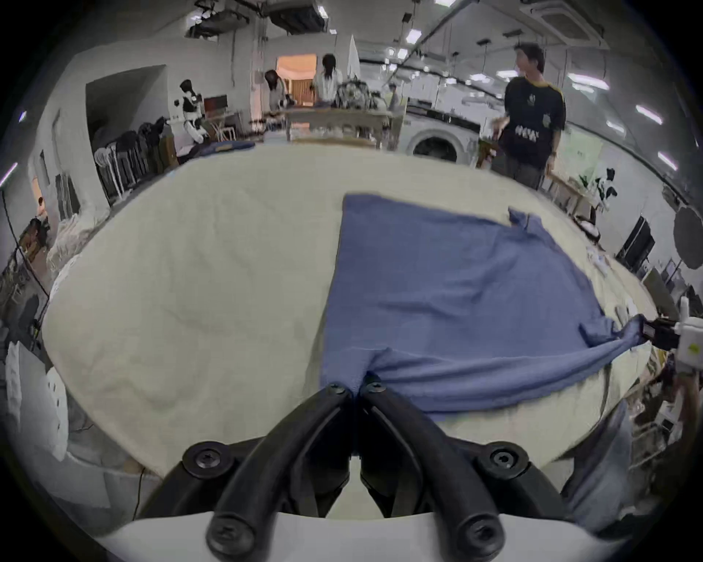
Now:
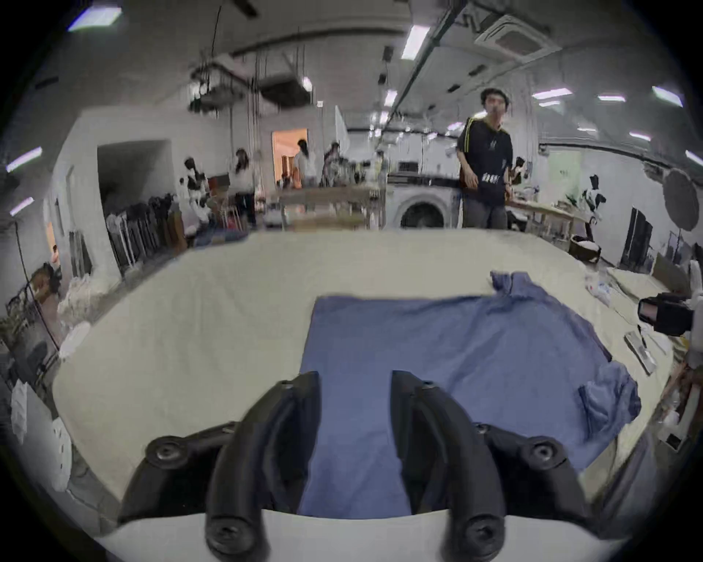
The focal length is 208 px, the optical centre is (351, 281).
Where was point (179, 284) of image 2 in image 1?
[184, 188]
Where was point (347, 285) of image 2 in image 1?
[373, 189]
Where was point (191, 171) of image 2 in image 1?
[187, 93]
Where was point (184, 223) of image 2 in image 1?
[176, 146]
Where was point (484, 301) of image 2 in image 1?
[503, 229]
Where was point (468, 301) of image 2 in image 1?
[490, 225]
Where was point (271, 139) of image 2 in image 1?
[276, 63]
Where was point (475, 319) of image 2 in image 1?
[496, 240]
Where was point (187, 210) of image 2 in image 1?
[180, 132]
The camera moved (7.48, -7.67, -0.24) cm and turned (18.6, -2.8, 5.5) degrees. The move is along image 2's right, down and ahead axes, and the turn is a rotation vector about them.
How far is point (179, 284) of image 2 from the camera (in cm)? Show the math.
In image 1: (184, 188)
Lens distortion: too large to triangulate
Estimated depth ≈ 52.3 cm
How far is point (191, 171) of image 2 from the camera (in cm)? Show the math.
In image 1: (187, 93)
Lens distortion: too large to triangulate
Estimated depth ≈ 249.4 cm
